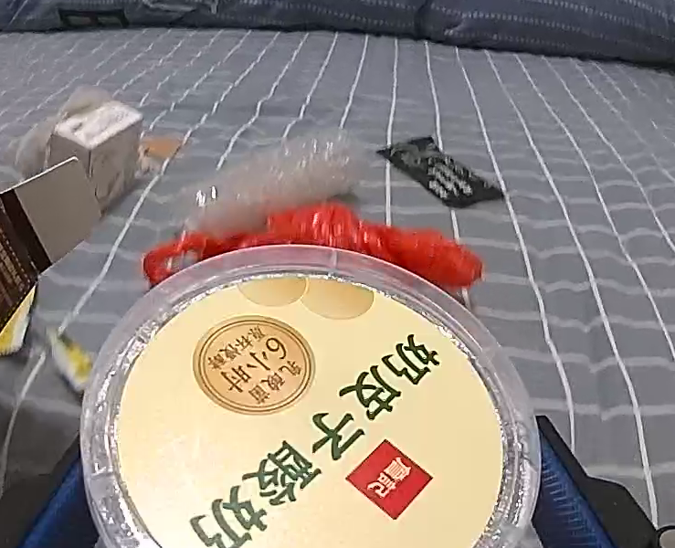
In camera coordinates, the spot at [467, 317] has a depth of 11.3 cm.
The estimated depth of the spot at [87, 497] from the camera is 8.8 cm.
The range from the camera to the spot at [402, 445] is 9.4 cm.
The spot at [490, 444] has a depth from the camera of 9.6 cm.
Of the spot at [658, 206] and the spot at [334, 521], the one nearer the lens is the spot at [334, 521].
